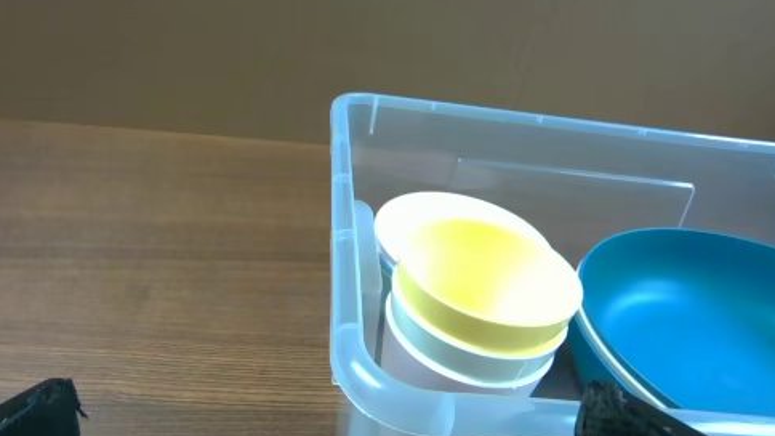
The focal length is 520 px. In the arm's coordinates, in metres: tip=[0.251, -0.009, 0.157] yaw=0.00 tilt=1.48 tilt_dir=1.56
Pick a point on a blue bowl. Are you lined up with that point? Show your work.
Blue bowl: pixel (708, 316)
Going straight down, the gripper lands: below the picture
Gap right in the picture ≈ 0.284 m
Gap up in the picture ≈ 0.212 m
Picture right, in the arm's axes = (cos(yaw), sin(yaw)) = (cos(0.00), sin(0.00)) = (1.000, 0.000)
Picture up, in the arm's axes = (-sin(yaw), cos(yaw)) = (0.000, 1.000)
Move = gap right * picture right + gap up * picture up = 0.284 * (1.000, 0.000) + 0.212 * (0.000, 1.000) = (0.284, 0.212) m
Goal = tip + move = (0.251, -0.009) + (0.284, 0.212) = (0.535, 0.203) m
Distance to move = sqrt(0.284^2 + 0.212^2) = 0.354 m
Lined up (within 0.02 m)? 0.354 >= 0.02, so no
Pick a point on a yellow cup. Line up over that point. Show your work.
Yellow cup: pixel (492, 286)
Going straight down, the gripper lands: below the picture
Gap right in the picture ≈ 0.077 m
Gap up in the picture ≈ 0.114 m
Picture right, in the arm's axes = (cos(yaw), sin(yaw)) = (cos(0.00), sin(0.00)) = (1.000, 0.000)
Picture up, in the arm's axes = (-sin(yaw), cos(yaw)) = (0.000, 1.000)
Move = gap right * picture right + gap up * picture up = 0.077 * (1.000, 0.000) + 0.114 * (0.000, 1.000) = (0.077, 0.114) m
Goal = tip + move = (0.251, -0.009) + (0.077, 0.114) = (0.328, 0.105) m
Distance to move = sqrt(0.077^2 + 0.114^2) = 0.138 m
Lined up already (within 0.02 m)? 0.138 >= 0.02, so no
